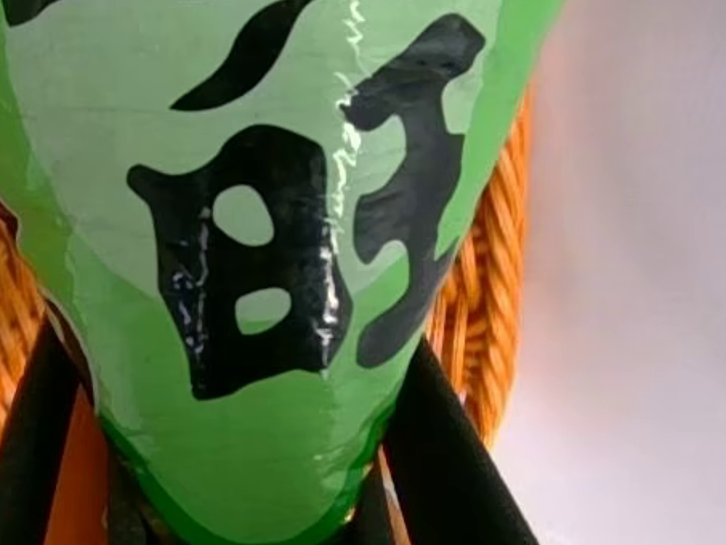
Guess how far the point at column 694, row 48 is from the lens.

Roughly 26 cm from the viewpoint.

Of the point at column 194, row 358 and the point at column 443, row 417, is the latter farther from the camera?

Yes

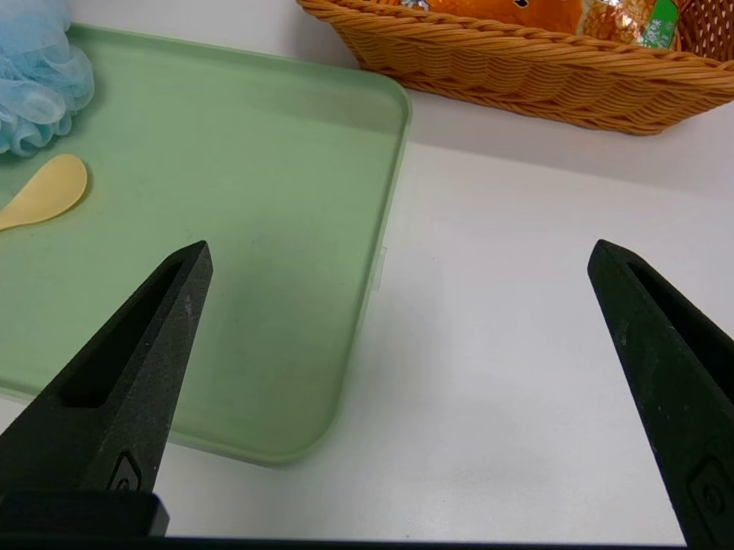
Guess how far the point at column 537, row 463 is from the lens.

Roughly 27 cm from the viewpoint.

Of the point at column 215, row 56 and the point at column 208, row 375, is the latter farther from the camera?

No

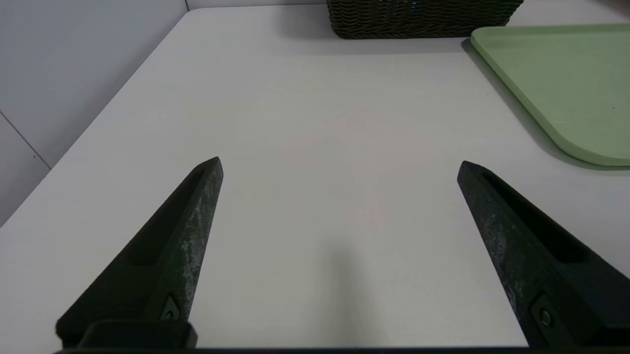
Guess how far the point at column 260, row 212 is from the lens.

Roughly 22 cm from the viewpoint.

Of the point at column 195, row 235 and the point at column 147, row 99, is the latter farther from the camera?

Yes

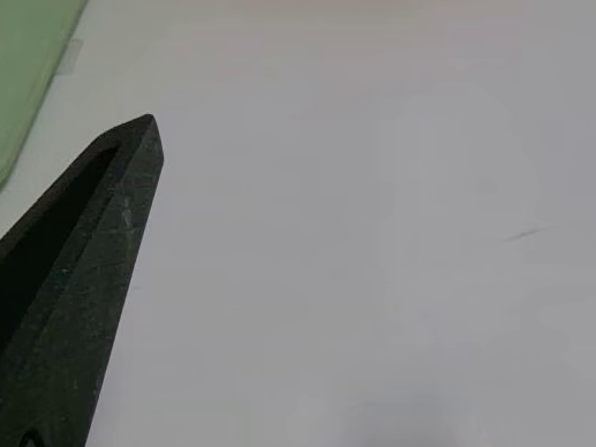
Guess how far the point at column 258, row 351 is from the lens.

Roughly 25 cm from the viewpoint.

Of the point at column 352, row 54 and the point at column 455, row 303, is the latter farther from the camera?

No

